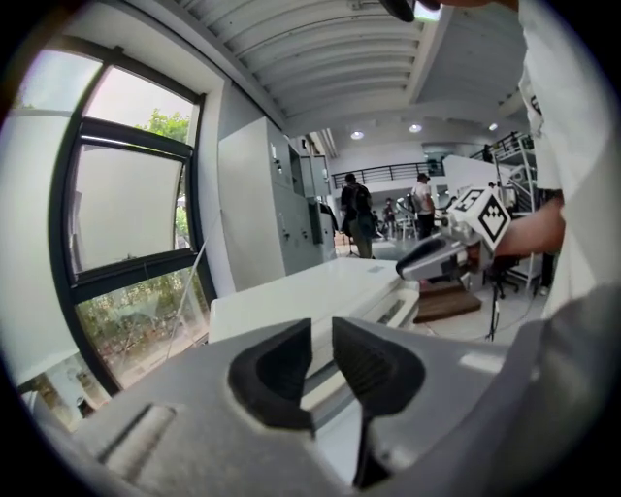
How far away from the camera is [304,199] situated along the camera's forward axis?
1.224 meters

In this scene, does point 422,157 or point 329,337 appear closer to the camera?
point 329,337

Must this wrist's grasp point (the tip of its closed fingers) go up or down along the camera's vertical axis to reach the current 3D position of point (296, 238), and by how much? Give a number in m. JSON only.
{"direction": "up", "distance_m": 0.115}

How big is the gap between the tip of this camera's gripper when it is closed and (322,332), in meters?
0.056

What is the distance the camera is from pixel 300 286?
292mm

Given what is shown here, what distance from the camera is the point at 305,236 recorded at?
1.097 metres

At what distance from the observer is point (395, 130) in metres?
5.335

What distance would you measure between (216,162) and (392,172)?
294.44 inches

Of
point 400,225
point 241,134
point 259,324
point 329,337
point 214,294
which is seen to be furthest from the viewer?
point 400,225

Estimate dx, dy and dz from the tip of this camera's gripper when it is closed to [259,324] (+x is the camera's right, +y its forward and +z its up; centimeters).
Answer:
(-8.5, 6.3, -4.9)

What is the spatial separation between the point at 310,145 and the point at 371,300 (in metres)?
6.444

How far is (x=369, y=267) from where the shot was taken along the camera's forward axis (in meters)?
0.341

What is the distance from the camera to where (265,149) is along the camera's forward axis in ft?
2.308

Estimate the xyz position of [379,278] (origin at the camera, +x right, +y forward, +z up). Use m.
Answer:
(0.118, 0.265, -0.059)

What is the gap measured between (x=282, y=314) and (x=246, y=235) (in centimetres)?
73.7

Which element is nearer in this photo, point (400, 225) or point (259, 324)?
point (259, 324)

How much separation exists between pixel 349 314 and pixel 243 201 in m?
0.854

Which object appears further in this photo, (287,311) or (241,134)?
(241,134)

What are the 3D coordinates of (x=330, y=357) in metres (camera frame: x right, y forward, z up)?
(0.014, 0.146, -0.128)

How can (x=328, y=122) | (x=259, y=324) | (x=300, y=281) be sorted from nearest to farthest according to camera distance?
(x=259, y=324)
(x=300, y=281)
(x=328, y=122)

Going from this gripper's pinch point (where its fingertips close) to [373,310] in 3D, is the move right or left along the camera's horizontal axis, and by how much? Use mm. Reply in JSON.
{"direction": "right", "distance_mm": 74}

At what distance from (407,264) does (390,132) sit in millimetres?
8232

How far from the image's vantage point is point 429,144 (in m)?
5.192

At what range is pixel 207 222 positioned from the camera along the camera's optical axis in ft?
2.880

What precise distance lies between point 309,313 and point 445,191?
8563 millimetres

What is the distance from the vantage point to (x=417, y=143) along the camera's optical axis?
210.89 inches

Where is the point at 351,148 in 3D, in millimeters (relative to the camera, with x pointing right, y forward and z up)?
(1648, 6271, 4874)
